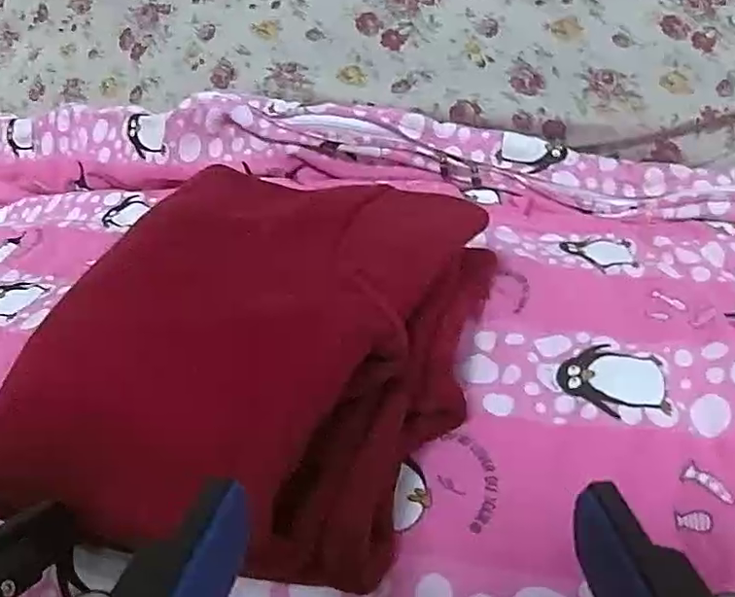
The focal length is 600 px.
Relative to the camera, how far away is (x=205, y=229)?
0.307 metres

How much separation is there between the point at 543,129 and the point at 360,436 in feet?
1.034

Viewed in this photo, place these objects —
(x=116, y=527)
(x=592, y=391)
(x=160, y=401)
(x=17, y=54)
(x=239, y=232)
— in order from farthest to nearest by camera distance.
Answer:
(x=17, y=54)
(x=239, y=232)
(x=592, y=391)
(x=160, y=401)
(x=116, y=527)

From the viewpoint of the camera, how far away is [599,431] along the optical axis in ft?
0.727

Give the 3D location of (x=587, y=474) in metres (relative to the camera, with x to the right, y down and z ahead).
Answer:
(0.081, 0.065, 0.204)

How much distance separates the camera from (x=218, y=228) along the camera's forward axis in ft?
1.009

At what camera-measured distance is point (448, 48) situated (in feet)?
1.485

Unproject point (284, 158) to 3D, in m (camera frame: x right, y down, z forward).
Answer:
(-0.068, -0.113, 0.470)

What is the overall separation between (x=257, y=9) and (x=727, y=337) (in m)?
0.473

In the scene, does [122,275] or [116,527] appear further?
[122,275]

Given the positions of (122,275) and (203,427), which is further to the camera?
(122,275)

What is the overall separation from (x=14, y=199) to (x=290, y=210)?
0.429 meters

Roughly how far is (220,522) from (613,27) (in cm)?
47.2

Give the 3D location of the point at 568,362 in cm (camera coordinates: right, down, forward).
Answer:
(9.2, 2.9, 26.1)

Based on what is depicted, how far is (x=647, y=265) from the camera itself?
1.117 feet

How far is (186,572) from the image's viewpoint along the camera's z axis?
82mm

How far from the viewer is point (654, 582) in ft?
0.246

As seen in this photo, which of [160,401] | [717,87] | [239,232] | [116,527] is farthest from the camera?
[717,87]

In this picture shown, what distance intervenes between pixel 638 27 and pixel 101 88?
0.506 metres

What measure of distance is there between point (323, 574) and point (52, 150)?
53.3cm

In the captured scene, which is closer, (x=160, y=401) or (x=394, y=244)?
(x=160, y=401)

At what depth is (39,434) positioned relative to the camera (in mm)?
197

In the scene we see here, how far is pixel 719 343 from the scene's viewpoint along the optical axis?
0.257 meters
